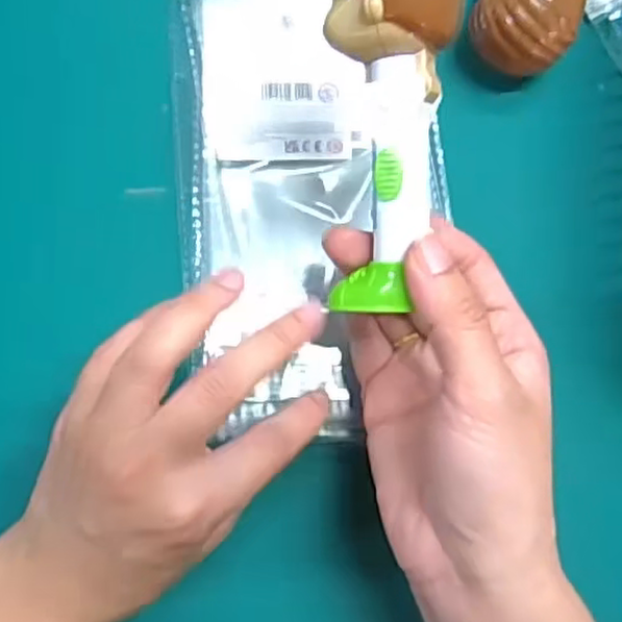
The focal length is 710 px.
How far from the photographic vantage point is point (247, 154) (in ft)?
1.023

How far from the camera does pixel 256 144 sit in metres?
0.312

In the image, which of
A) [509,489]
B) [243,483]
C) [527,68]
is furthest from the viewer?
[527,68]

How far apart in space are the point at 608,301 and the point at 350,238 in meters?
0.149

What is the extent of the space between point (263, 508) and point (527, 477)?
0.421 feet

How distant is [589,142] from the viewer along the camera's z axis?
1.089 ft

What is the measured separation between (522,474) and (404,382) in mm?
61

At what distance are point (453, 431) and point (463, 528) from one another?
1.21 inches

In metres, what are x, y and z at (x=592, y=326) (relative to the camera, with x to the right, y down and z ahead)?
(0.129, 0.008, 0.333)

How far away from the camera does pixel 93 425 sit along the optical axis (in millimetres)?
233

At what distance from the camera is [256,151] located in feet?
1.024

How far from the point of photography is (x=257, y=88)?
0.319 meters

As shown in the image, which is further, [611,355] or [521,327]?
[611,355]

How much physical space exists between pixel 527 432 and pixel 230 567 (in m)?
0.151

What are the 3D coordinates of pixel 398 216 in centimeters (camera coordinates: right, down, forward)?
(2.8, -3.0, 23.1)

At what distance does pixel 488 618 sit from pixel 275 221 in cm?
18.5

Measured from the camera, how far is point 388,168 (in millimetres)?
233

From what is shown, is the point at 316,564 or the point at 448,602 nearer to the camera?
the point at 448,602

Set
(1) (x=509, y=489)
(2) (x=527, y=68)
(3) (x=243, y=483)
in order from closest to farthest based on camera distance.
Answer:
(1) (x=509, y=489) < (3) (x=243, y=483) < (2) (x=527, y=68)

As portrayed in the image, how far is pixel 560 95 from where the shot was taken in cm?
33.4

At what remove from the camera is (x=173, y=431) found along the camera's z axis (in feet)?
0.737

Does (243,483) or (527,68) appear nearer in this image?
(243,483)

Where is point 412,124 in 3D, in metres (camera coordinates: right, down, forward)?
(0.032, -0.059, 0.229)
